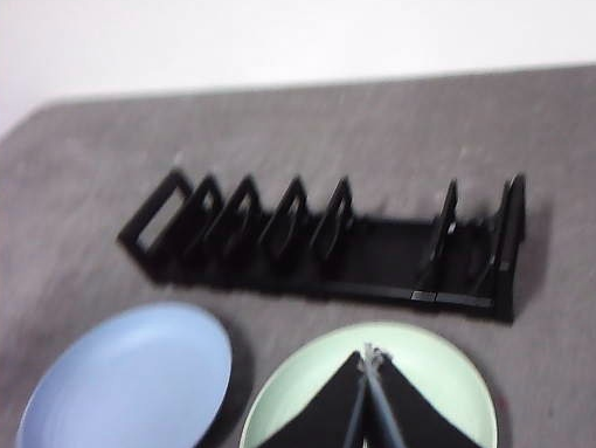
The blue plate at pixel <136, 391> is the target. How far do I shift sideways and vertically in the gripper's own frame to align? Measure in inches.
8.8 inches to the left; 8.9 inches down.
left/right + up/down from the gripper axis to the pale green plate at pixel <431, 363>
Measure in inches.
2.0 inches to the right; 6.7 inches down.
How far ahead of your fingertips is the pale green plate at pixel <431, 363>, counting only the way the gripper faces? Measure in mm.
About 271 millimetres.
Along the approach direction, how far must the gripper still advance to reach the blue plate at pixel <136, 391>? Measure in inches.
About 12.2 inches.
